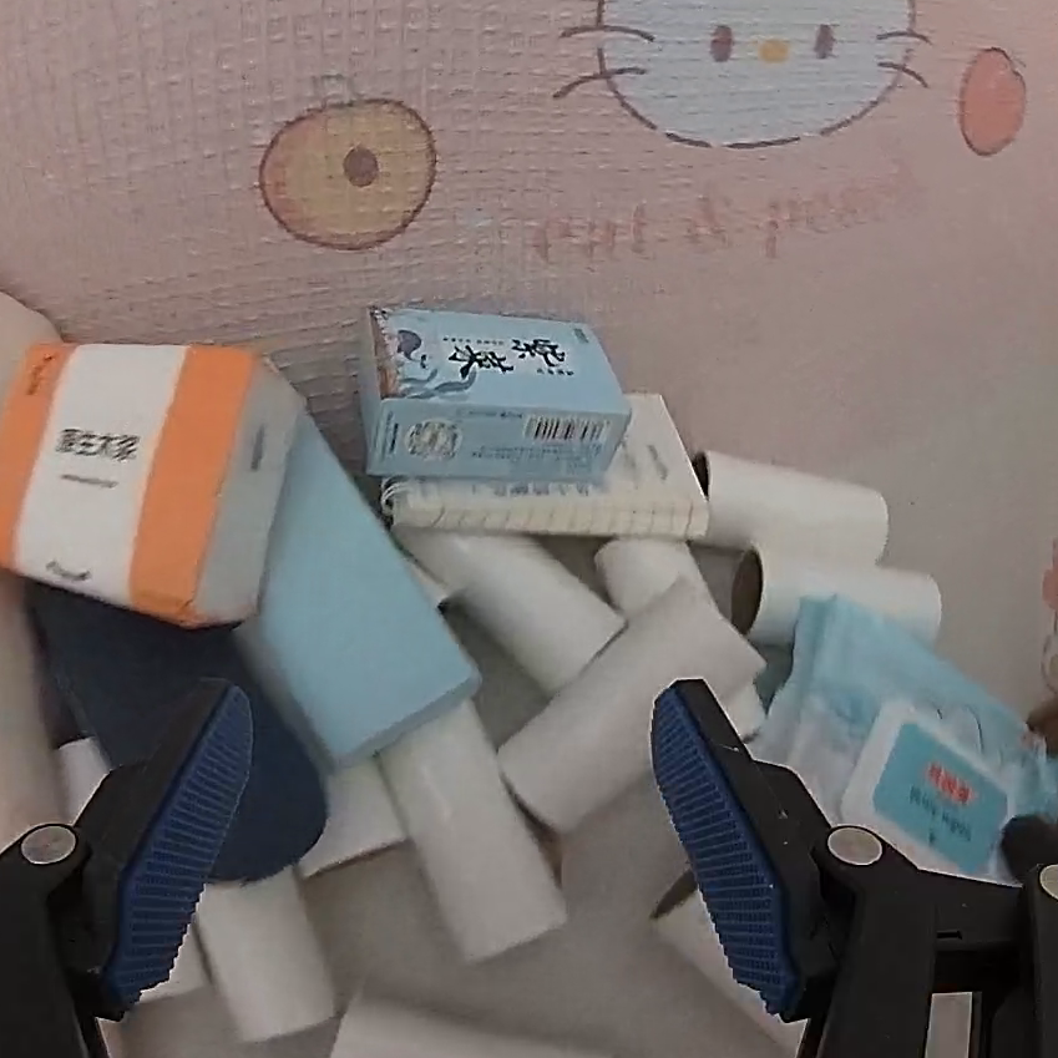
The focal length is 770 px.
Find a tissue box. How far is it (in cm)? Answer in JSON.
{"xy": [461, 395], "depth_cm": 27.5}
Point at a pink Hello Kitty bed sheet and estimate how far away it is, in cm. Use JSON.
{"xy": [738, 19], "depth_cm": 26.0}
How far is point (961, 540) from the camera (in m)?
0.372
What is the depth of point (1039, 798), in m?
0.241
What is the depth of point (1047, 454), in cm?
39.5
